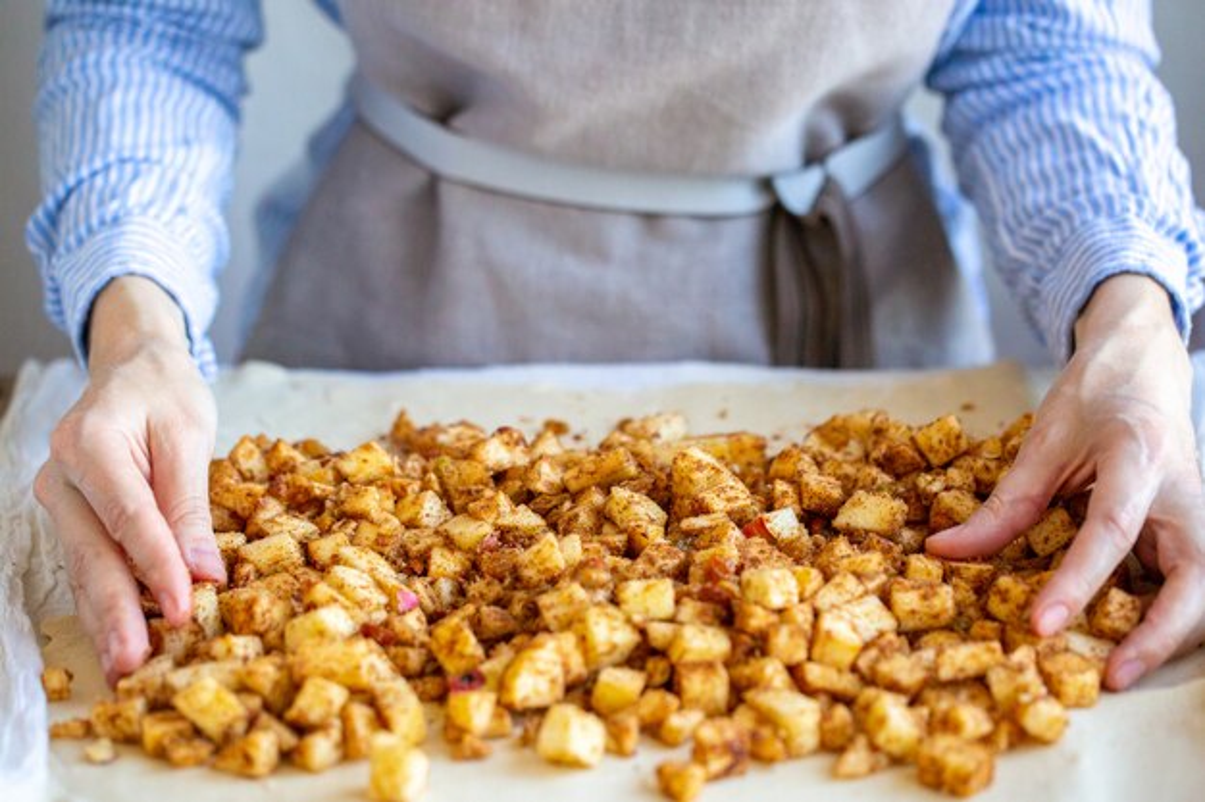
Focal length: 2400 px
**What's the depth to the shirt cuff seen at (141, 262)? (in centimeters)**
141.8 cm, roughly.

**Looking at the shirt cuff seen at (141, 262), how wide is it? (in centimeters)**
I'd estimate 9.5 cm.

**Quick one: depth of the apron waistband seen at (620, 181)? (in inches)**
62.4 in, roughly.

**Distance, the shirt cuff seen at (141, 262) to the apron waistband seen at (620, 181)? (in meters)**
About 0.336 m.

